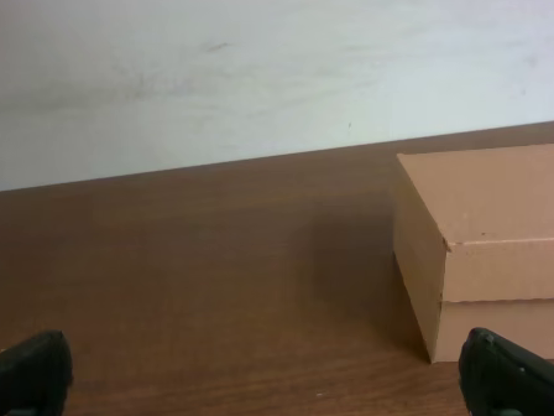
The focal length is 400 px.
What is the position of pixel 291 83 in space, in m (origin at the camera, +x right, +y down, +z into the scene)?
(0.020, -0.179, 0.579)

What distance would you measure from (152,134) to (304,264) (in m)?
0.345

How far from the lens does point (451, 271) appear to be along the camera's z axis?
0.233 m

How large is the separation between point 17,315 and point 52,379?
34.7 centimetres

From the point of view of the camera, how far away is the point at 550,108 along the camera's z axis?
62.2 cm

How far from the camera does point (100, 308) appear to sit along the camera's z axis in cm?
36.5

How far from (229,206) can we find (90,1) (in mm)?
320

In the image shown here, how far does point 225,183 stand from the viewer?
56.1cm

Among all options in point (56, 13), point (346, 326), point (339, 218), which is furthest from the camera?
point (56, 13)

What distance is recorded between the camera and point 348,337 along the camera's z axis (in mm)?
309

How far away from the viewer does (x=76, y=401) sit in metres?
0.282

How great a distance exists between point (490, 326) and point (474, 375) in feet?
0.655

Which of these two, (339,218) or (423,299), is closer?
(423,299)

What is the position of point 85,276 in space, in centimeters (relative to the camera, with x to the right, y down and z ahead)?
(-19.7, 7.1, 40.8)

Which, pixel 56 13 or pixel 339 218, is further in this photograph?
pixel 56 13

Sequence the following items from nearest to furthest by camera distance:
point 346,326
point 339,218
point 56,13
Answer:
1. point 346,326
2. point 339,218
3. point 56,13

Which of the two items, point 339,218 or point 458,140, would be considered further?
point 458,140

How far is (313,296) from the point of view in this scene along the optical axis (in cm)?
35.2

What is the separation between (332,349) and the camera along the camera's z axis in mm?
301

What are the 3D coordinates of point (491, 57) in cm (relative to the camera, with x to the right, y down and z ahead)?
(30.9, -21.7, 57.9)

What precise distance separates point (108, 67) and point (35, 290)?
0.318m

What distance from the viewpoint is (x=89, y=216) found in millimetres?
524

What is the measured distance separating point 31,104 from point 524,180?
615 mm
